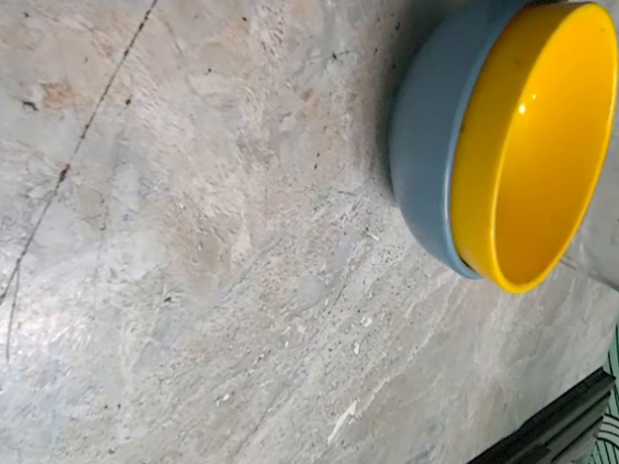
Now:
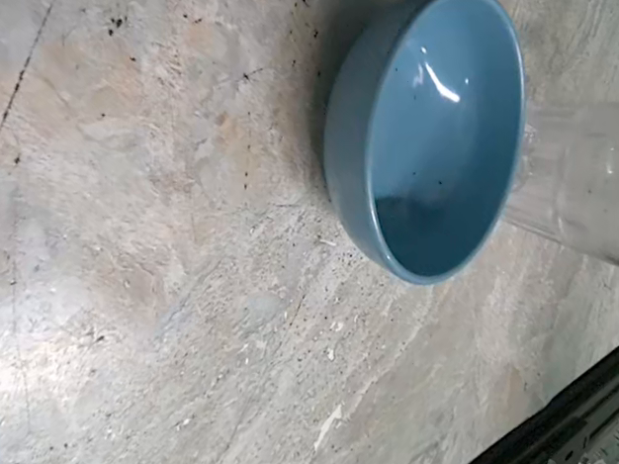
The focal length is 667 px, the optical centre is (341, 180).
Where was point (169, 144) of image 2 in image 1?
[260, 112]
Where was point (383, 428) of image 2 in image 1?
[386, 431]
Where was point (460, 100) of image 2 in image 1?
hidden
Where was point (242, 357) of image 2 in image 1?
[283, 339]
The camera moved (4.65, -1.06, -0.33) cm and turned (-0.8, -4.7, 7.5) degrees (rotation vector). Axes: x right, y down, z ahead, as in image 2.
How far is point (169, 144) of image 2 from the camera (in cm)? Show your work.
Same point in image 1: (260, 112)
Lens distortion: small
Corrected for the turn = (260, 112) rotated by (0.8, 4.7, -7.5) degrees = (306, 111)
Shift in x = 306 - 169 = 137 px
Pixels from centre = 306 - 341 = -35 px
Depth = (focal length × move right - pixels from centre × move ahead) / shift = (667 × 4.65 - (-35) × (-0.33)) / 137 = (3101.55 - 11.55) / 137 = 3090 / 137 = 22.6 cm
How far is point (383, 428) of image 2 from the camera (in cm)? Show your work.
Same point in image 1: (386, 431)
Lens distortion: small, but non-square pixels can throw off triangulation
Estimated depth ≈ 36.1 cm
